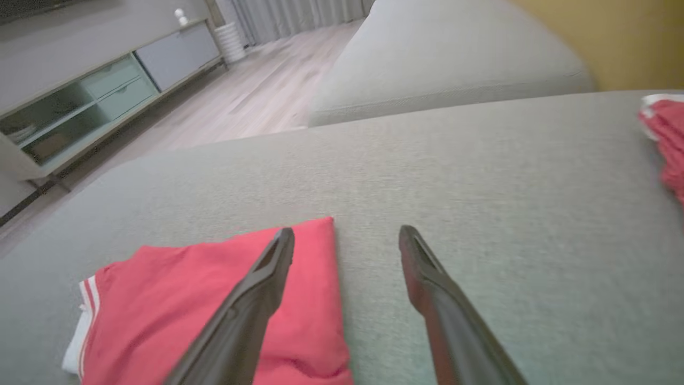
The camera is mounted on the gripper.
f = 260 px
- the depth at the surface at (321, 224), in inches? Reply in plain English.
- The surface at (321, 224) appears at a camera distance of 8 inches.
- the depth at the surface at (337, 21), in inches? Reply in plain English.
- The surface at (337, 21) appears at a camera distance of 123 inches.
- the depth at the surface at (352, 248), in inches? Reply in plain English.
- The surface at (352, 248) appears at a camera distance of 8 inches.
- the depth at the surface at (563, 270), in inches? Reply in plain English.
- The surface at (563, 270) appears at a camera distance of 6 inches.
- the depth at the surface at (595, 141), in inches? Reply in plain English.
- The surface at (595, 141) appears at a camera distance of 9 inches.
- the depth at the surface at (306, 226), in inches? Reply in plain English.
- The surface at (306, 226) appears at a camera distance of 8 inches.
- How far off is the surface at (69, 303) from whoever took this picture, in inches? Reply in plain English.
- The surface at (69, 303) lies at roughly 10 inches from the camera.
